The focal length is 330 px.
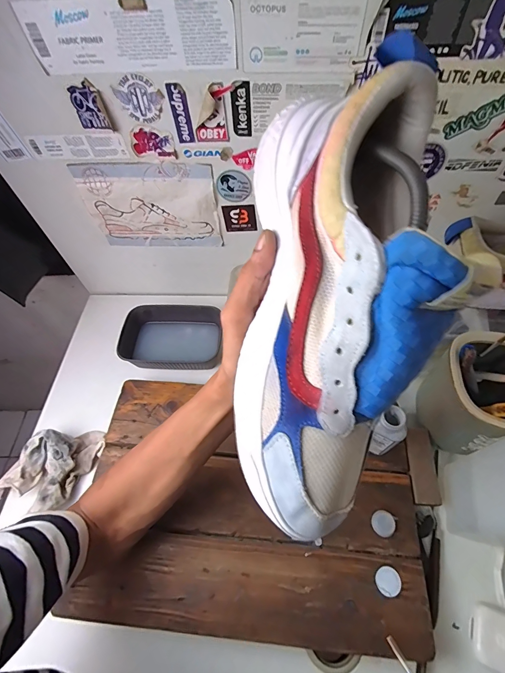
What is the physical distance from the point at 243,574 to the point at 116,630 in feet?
0.615

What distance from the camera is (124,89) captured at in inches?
14.59

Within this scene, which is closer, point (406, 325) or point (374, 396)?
point (406, 325)

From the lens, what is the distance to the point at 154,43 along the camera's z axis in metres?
0.328

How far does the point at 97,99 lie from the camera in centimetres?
38.1

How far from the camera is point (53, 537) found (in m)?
0.299

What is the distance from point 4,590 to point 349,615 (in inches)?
12.77

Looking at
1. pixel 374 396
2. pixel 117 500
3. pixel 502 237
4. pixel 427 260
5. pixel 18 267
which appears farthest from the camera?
pixel 18 267

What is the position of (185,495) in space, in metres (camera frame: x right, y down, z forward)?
(-0.087, 0.208, 0.441)

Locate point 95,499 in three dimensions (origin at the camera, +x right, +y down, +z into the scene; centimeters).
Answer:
(-15.9, 16.5, 34.4)

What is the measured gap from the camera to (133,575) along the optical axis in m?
0.393

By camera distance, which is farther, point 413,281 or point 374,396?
point 374,396

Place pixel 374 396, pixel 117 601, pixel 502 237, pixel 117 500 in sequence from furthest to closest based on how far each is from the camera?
1. pixel 502 237
2. pixel 117 601
3. pixel 117 500
4. pixel 374 396

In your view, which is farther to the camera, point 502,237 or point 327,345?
point 502,237

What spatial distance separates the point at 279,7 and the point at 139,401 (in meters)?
0.488

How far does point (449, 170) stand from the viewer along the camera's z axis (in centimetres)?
42.0

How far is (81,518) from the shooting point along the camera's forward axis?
1.098 ft

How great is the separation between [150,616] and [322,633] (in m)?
0.186

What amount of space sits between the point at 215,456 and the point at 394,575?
0.250 meters

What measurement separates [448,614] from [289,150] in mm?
520

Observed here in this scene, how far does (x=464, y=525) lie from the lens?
0.392 metres

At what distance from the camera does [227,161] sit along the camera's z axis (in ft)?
1.397

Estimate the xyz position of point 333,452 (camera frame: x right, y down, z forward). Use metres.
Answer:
(0.048, 0.069, 0.198)
